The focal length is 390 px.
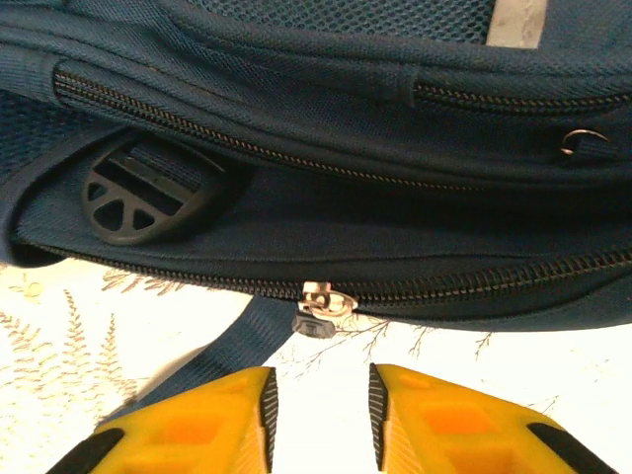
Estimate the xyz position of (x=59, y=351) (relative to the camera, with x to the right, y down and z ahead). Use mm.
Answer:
(-130, 57, 191)

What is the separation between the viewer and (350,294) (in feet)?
0.338

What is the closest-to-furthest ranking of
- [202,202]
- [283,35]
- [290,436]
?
[283,35], [202,202], [290,436]

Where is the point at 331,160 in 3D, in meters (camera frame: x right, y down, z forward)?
(0.003, -0.019, 0.098)

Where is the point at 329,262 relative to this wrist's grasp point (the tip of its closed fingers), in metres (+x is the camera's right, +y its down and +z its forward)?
(0.002, -0.029, 0.010)

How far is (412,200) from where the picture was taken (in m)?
0.107

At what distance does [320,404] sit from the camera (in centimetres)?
18.3

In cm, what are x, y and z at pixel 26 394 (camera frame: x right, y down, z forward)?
(-14.4, 7.8, 18.8)

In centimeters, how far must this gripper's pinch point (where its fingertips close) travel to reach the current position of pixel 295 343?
9.7

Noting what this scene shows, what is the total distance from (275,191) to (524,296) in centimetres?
7.4

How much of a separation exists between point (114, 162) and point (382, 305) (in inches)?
3.36

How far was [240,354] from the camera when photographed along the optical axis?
18.6 cm

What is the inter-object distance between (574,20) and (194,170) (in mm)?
94

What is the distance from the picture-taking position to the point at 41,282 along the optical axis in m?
0.196

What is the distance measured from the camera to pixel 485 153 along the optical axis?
0.092 meters

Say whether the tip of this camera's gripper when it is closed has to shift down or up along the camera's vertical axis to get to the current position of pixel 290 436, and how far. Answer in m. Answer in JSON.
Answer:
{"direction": "down", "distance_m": 0.059}

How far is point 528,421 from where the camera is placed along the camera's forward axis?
63 millimetres

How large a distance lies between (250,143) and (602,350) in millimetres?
193

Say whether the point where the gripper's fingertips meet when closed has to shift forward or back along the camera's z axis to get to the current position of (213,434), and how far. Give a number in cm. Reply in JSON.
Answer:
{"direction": "back", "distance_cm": 2.9}

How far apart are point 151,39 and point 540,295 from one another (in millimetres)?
119

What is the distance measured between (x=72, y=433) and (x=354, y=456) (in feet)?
0.446

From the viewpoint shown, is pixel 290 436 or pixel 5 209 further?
pixel 290 436

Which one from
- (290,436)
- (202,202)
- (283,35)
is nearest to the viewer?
(283,35)

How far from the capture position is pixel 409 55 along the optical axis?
8.0cm

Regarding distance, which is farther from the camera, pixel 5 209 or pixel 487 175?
pixel 5 209

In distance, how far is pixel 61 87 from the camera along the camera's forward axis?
0.326ft

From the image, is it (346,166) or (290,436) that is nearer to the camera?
(346,166)
